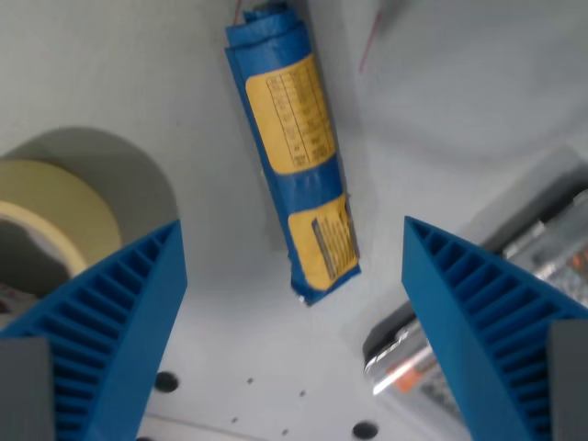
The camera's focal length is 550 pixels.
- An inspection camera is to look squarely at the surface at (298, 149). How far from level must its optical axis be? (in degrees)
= 88
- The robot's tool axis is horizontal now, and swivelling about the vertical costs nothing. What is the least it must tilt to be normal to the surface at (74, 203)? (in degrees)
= 1
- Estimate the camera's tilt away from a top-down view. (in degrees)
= 26
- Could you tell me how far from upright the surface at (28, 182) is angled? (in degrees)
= 2
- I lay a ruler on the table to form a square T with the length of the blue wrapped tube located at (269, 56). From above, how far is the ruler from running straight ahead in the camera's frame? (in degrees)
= 76
